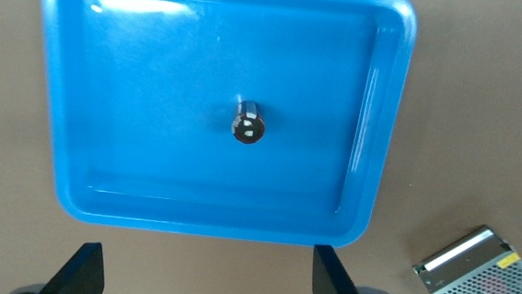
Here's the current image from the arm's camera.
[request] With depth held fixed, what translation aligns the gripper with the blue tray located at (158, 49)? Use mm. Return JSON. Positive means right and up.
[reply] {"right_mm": -60, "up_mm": 124}
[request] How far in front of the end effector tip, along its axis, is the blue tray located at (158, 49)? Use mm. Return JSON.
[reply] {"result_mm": 198}
